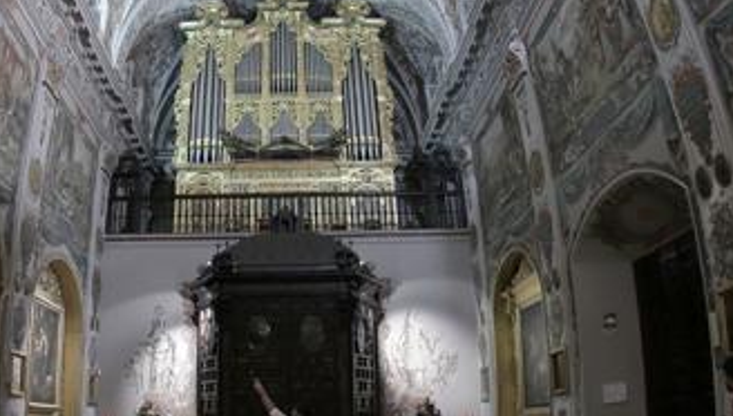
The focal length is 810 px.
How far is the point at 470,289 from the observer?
1709 cm

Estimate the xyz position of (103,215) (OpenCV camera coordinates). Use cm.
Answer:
(-534, 15, 1604)

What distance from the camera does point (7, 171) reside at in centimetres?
1124

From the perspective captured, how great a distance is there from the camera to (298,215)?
56.4 ft

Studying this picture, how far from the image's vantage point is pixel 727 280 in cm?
807

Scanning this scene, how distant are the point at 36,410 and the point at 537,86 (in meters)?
9.27

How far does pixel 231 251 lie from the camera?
1469cm

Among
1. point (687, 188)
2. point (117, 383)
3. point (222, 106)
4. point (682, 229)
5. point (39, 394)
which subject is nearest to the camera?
point (687, 188)

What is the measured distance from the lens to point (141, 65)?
1949 cm

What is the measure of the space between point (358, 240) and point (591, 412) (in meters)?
7.13

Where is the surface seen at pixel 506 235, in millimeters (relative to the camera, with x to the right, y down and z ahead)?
(2380, 498, 14613)

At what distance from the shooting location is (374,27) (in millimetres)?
20396

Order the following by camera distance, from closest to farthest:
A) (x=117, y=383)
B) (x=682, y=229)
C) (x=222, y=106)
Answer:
1. (x=682, y=229)
2. (x=117, y=383)
3. (x=222, y=106)

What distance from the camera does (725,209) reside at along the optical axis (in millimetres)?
8070

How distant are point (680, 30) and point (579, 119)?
8.88ft

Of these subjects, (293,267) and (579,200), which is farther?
(293,267)

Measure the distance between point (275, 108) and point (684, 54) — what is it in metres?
12.2

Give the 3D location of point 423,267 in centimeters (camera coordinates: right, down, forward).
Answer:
(114, 124, 1717)

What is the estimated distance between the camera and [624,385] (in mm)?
11149

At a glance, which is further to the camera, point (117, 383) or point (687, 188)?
point (117, 383)

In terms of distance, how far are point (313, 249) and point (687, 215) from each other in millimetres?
6484

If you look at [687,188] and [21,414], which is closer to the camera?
[687,188]

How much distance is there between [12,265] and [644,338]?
8.83 metres
